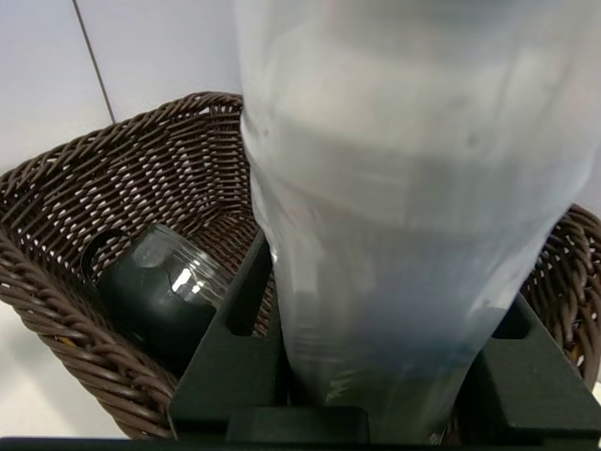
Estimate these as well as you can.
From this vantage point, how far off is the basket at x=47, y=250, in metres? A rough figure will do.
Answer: 0.25 metres
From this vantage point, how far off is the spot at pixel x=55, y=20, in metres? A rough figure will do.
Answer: 0.44 metres
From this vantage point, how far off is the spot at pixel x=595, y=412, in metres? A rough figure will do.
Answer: 0.07 metres
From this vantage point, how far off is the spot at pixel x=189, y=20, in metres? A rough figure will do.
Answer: 0.36 metres
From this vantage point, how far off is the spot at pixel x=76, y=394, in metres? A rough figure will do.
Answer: 0.25 metres
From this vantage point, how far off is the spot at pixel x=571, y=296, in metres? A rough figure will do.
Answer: 0.16 metres
